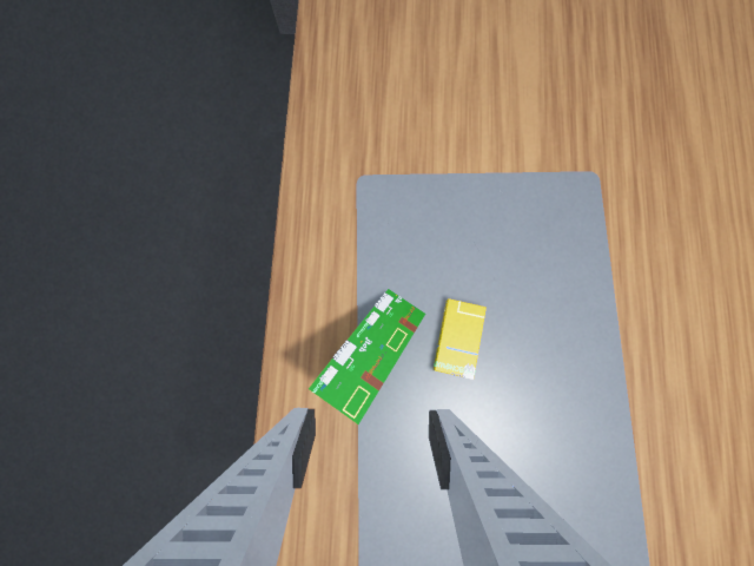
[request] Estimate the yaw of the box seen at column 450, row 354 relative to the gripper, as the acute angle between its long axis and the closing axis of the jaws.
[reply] approx. 78 degrees
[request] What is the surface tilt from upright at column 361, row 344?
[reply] approx. 50 degrees
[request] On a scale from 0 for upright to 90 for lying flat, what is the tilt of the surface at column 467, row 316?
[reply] approx. 90 degrees
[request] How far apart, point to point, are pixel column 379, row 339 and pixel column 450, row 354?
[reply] approx. 7 centimeters
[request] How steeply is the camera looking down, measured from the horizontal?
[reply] approx. 79 degrees
